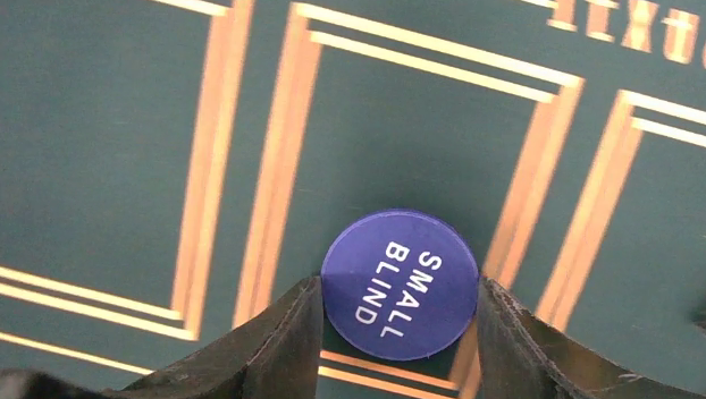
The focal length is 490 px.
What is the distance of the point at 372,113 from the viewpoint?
0.139 metres

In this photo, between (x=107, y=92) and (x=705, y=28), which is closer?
(x=705, y=28)

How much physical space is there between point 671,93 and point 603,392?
0.099m

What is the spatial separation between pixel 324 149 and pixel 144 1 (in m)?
0.062

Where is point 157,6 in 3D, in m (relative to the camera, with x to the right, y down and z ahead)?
(-0.052, -0.052, 0.142)

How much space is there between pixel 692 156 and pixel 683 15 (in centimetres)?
3.8

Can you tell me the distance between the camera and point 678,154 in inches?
5.09

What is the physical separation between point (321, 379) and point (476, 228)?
7.1 cm

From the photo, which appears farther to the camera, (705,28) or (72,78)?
(72,78)

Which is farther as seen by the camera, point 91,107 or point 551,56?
point 91,107

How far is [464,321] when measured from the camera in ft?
0.460

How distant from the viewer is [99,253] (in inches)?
6.32

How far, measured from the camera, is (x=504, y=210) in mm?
139

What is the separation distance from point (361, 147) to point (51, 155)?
92 mm

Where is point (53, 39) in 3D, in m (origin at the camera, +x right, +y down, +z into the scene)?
(-0.082, -0.044, 0.148)

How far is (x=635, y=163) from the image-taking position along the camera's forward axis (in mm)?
131

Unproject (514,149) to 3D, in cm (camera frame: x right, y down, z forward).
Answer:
(4.6, -1.4, 13.6)

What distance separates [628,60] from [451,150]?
5.3 centimetres

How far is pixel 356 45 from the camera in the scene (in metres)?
0.136

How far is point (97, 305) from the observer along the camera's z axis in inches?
6.48

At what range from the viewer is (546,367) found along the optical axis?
0.077 m
